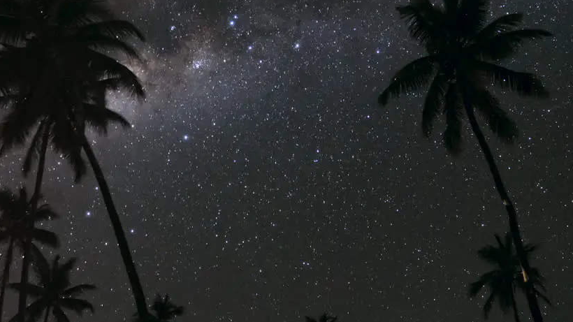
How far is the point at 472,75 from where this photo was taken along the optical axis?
20.4 m

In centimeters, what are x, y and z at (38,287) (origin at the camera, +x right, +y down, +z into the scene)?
(-1505, 764, 3462)

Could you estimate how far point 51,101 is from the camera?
17196 millimetres

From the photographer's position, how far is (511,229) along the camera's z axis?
64.0 feet

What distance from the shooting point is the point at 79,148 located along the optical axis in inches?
713

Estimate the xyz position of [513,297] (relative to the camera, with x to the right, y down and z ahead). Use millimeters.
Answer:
(15961, 9529, 39972)

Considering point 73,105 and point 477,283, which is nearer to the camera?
point 73,105

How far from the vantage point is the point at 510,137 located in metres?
20.3

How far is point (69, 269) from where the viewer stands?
36287mm

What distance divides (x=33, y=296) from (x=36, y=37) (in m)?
22.6

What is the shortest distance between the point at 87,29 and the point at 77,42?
0.66 metres

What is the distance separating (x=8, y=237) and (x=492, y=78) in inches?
976

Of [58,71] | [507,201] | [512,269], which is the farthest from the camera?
[512,269]

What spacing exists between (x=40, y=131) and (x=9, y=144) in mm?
1152

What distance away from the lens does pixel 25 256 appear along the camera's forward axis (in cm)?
2202

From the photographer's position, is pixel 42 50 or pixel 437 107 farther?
pixel 437 107

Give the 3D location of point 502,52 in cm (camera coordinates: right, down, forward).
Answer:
(791, -401, 2027)

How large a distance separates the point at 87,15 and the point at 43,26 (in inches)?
55.0

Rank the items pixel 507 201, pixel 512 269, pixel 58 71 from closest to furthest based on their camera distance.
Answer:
pixel 58 71 → pixel 507 201 → pixel 512 269

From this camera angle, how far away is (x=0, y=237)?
29387 millimetres

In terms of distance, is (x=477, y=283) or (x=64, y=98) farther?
(x=477, y=283)

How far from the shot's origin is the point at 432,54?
2117cm

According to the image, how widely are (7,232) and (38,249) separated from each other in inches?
94.8
